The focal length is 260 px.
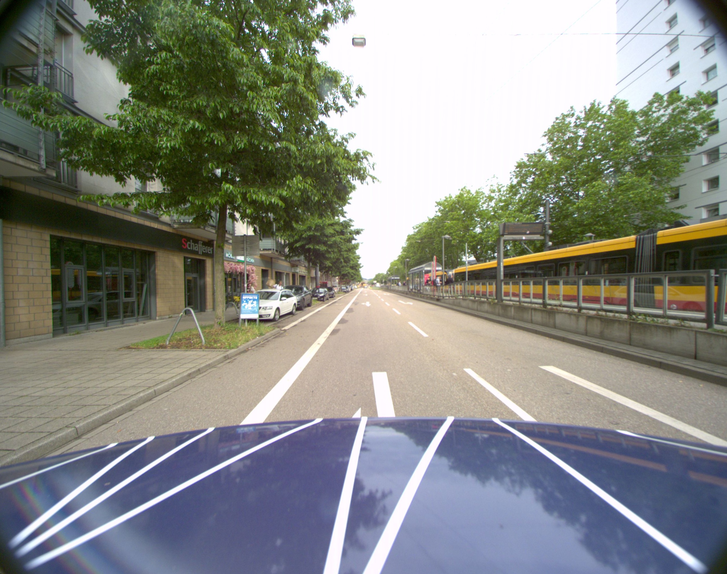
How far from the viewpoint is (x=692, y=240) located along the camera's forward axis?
8.71m

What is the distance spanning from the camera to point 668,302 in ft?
14.7

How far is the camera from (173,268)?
39.1ft

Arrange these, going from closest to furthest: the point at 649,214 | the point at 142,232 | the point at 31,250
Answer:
the point at 31,250 → the point at 142,232 → the point at 649,214

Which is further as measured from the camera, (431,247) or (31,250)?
(431,247)

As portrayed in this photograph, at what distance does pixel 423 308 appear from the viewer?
16.5 meters

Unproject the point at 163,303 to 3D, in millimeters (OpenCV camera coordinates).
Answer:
(-8927, 600, 11308)

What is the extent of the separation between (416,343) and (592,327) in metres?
4.09

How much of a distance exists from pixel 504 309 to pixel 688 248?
6.39 meters

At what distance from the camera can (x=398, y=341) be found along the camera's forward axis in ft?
24.6

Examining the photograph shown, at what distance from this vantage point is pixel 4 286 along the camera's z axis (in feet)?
20.9

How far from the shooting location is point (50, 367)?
5238 millimetres

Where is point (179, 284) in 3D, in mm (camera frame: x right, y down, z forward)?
(-8903, -242, 12250)

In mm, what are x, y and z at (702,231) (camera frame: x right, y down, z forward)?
(11163, -1926, 8434)

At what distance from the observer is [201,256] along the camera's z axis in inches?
538

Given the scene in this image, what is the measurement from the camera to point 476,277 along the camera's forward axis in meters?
31.6

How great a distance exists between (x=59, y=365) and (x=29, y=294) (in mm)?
3241

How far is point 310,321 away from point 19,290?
8815 millimetres

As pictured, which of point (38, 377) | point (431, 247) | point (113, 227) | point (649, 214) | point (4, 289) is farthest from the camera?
point (431, 247)

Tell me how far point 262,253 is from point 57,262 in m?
13.7

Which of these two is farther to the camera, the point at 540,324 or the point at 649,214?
the point at 649,214

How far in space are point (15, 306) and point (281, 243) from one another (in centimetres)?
1737
